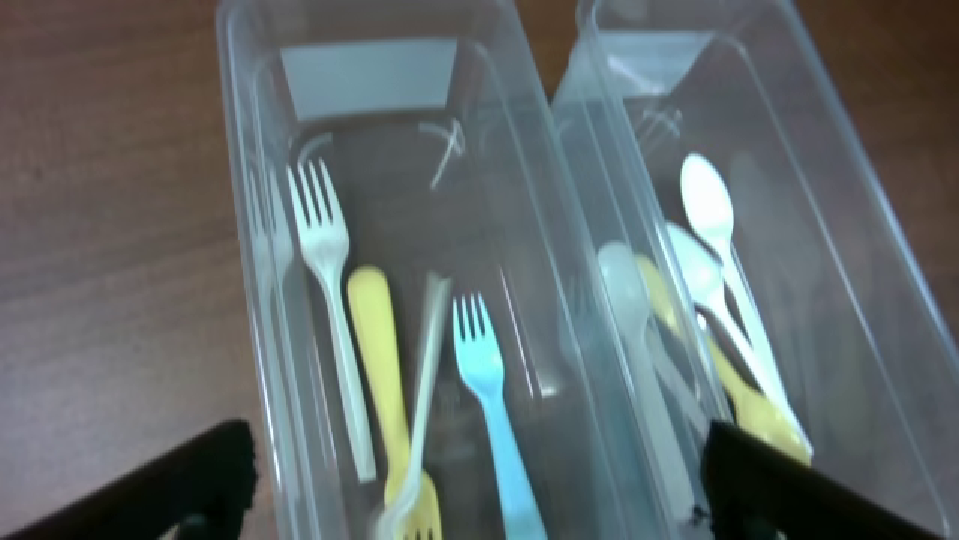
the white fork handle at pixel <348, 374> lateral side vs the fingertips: left
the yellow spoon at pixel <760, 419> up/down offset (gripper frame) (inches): 5 down
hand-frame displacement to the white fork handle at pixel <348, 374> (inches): 3 to the left; 4 down; 5 forward
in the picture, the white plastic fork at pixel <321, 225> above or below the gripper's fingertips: above
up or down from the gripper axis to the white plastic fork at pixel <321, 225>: down
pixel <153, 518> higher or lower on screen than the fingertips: lower
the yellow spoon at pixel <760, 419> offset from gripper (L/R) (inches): 7 to the right
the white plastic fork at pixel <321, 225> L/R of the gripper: left
